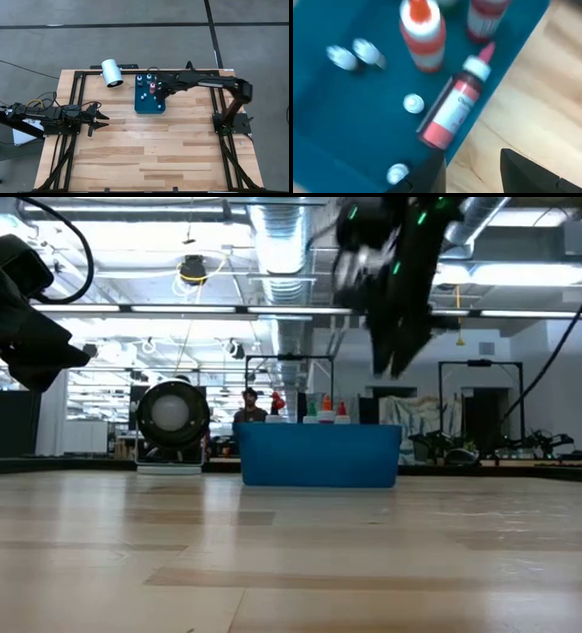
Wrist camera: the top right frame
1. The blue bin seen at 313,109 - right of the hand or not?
no
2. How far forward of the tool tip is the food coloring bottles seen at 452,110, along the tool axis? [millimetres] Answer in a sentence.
The approach depth from the fingertips to the food coloring bottles seen at 452,110 is about 105 millimetres.
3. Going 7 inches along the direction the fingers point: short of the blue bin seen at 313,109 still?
no
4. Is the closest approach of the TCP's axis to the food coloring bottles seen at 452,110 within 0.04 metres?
yes
